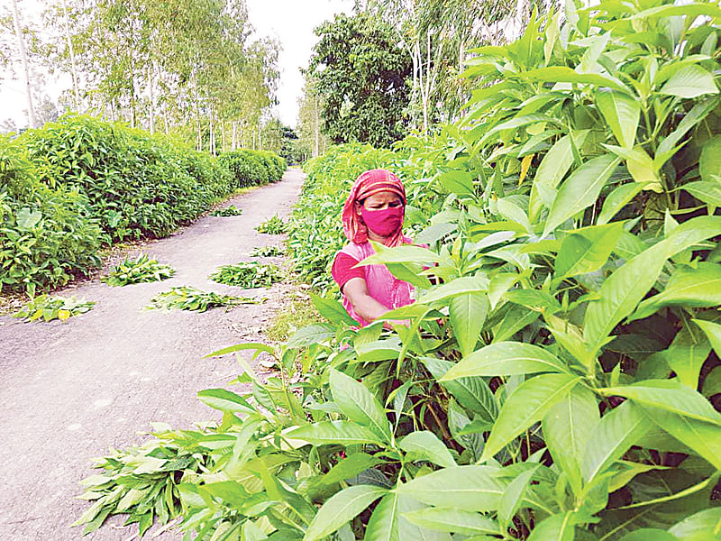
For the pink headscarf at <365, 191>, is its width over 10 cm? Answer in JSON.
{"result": true}
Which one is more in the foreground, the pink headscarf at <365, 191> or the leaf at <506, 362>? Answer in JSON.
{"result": "leaf"}
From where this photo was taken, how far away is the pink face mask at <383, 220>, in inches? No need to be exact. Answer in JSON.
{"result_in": 85}
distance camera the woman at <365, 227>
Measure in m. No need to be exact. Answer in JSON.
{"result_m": 2.18}
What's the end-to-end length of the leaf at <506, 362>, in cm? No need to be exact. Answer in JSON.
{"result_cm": 17}
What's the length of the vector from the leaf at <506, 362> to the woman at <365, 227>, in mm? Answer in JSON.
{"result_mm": 1390}
